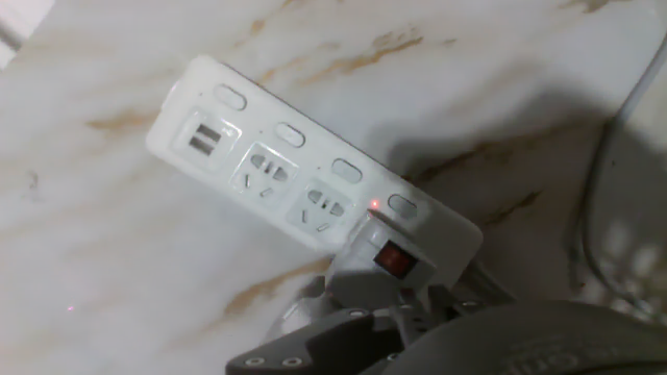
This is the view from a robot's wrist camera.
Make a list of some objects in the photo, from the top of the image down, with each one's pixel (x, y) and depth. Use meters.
1. white power strip: [222, 129], 0.288 m
2. grey cable: [584, 215], 0.336 m

